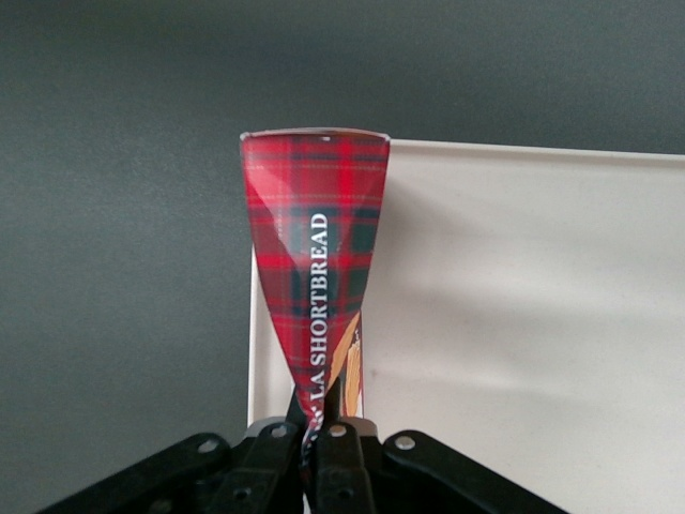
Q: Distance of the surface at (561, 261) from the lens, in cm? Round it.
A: 24cm
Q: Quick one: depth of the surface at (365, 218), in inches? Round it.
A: 5in
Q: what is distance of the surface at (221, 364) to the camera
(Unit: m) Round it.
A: 0.24m
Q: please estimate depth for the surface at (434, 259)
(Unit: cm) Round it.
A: 24cm
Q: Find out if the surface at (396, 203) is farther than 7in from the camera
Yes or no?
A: yes
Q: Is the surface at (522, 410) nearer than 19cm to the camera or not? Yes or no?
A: no
